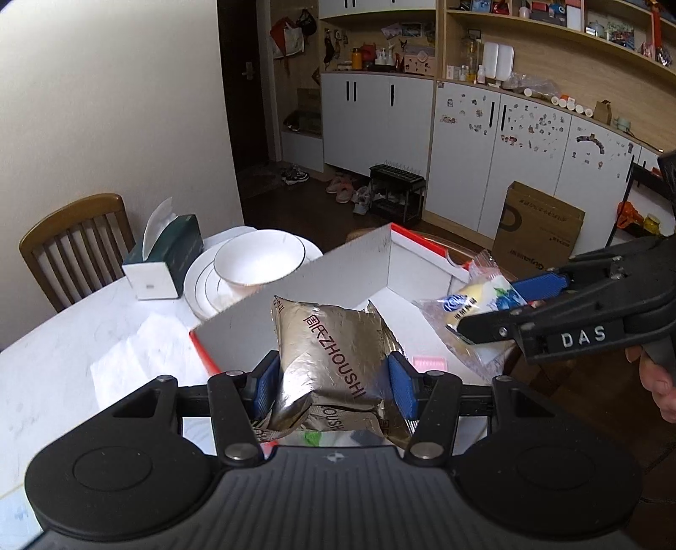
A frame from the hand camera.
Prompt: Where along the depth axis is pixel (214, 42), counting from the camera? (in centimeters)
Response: 88.4 centimeters

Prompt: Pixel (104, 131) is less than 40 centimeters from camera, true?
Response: no

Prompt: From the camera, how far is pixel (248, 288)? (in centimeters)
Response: 35.5 centimeters

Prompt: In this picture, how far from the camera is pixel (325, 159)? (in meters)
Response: 2.584 meters

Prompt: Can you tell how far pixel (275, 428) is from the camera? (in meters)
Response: 0.117 meters

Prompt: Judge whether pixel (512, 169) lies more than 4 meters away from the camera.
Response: no

